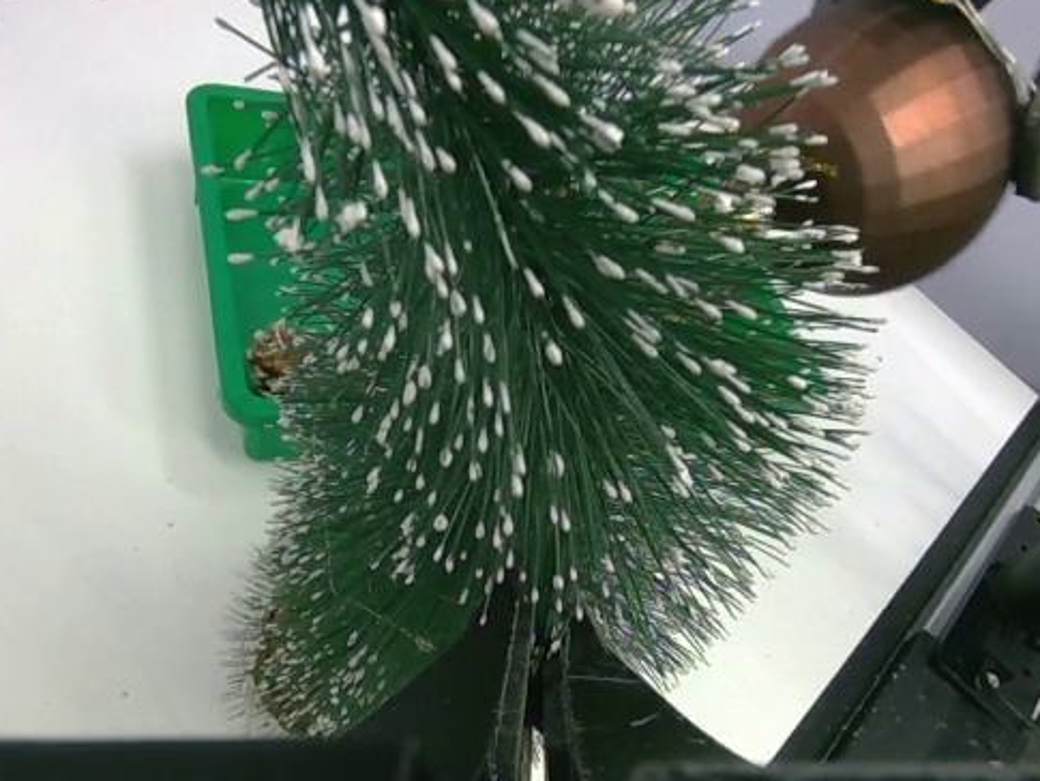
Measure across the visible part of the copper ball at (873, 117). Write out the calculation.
True span ≈ 4.4 cm
Endpoints: (788, 32), (982, 226)
Span in pixels = √((982 − 788)² + (226 − 32)²) = 274 px
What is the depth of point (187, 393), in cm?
45.0
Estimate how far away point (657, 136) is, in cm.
10.7
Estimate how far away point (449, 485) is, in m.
0.130
